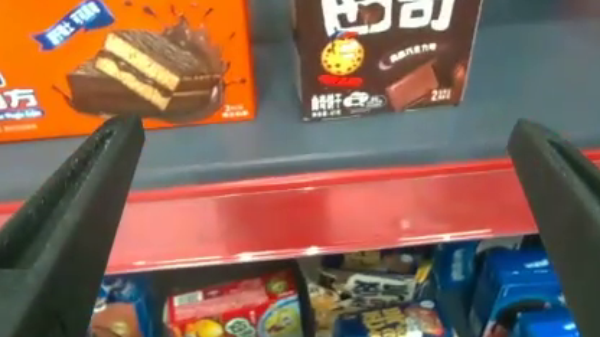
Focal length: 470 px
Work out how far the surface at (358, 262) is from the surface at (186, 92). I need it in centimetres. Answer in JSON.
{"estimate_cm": 32.0}
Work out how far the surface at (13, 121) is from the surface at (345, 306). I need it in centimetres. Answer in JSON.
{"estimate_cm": 38.6}
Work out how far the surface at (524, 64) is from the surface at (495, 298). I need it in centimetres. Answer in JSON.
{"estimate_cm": 31.4}
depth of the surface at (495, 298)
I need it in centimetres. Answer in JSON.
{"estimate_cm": 53.2}
